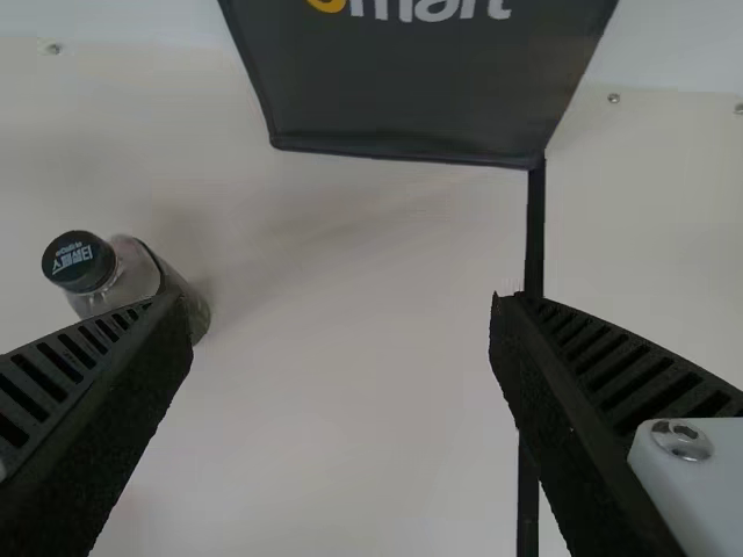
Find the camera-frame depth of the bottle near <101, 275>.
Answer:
294 millimetres.
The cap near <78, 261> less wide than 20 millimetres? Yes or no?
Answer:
No.
